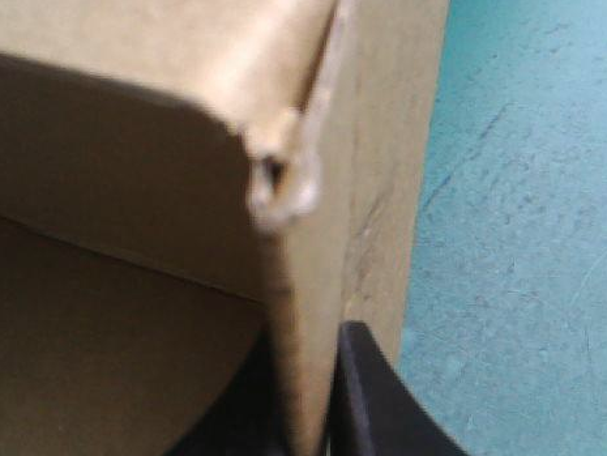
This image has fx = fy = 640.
Of the two, the spot at pixel (457, 127) and the spot at pixel (479, 305), the one nearest the camera is the spot at pixel (479, 305).
As far as I can tell, the spot at pixel (367, 335) is 0.11 m from the camera.
From the camera's viewpoint, the farther of the spot at pixel (457, 358) and the spot at pixel (585, 72) is the spot at pixel (585, 72).
The distance between the camera and the spot at pixel (546, 447) comes out to 0.24 m.
The z-distance from the camera to the spot at pixel (426, 363) is 0.26 m.
As the crow flies, the spot at pixel (546, 447) to the spot at pixel (426, 363) is 0.05 m.
